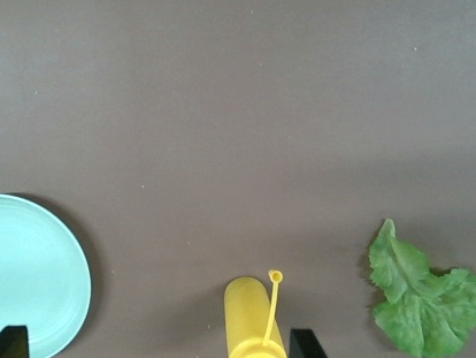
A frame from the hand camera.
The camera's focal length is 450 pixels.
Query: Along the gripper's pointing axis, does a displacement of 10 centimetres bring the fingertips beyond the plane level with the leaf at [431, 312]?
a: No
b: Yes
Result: a
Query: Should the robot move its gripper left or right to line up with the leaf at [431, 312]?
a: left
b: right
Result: b
